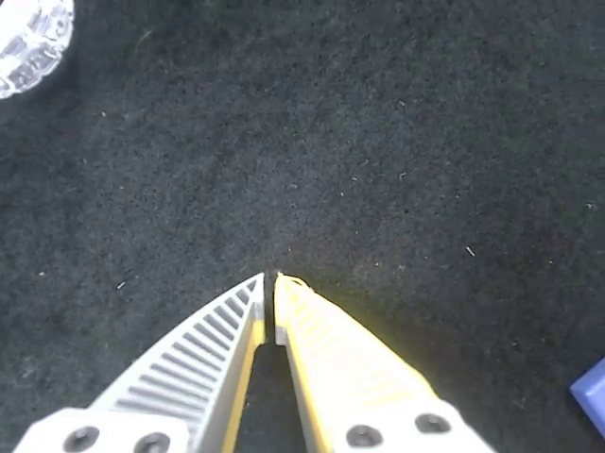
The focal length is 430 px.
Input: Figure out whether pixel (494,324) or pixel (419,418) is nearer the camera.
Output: Pixel (419,418) is in front.
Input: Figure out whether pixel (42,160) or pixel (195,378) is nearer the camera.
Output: Pixel (195,378) is in front.
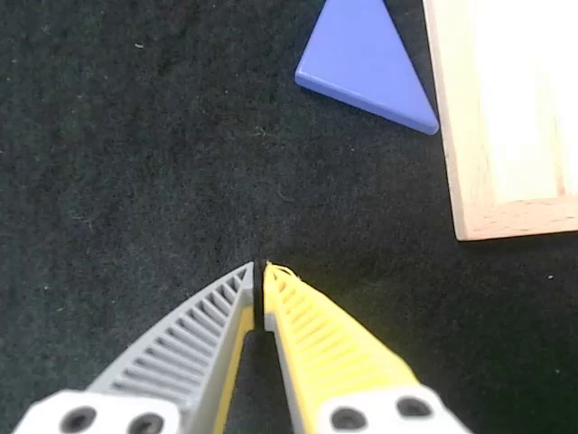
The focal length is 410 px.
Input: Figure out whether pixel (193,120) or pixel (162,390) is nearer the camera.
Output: Pixel (162,390) is in front.
